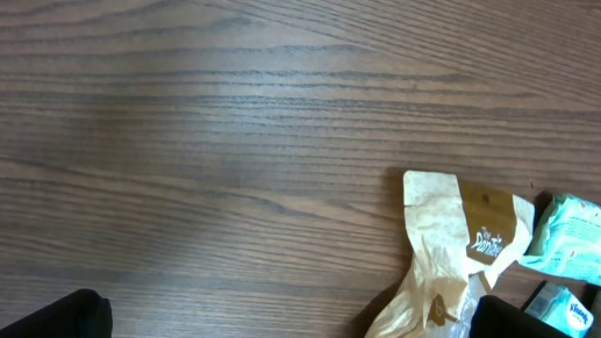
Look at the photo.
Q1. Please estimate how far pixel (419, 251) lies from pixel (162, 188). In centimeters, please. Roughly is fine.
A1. roughly 20 cm

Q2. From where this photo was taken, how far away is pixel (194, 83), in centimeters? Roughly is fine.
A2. roughly 26 cm

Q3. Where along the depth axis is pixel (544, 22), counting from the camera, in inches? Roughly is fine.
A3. roughly 13 in

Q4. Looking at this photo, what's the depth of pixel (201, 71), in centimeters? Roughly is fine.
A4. roughly 26 cm

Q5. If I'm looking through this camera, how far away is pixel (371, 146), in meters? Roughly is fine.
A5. roughly 0.30 m

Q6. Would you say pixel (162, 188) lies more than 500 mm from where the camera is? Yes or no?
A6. no

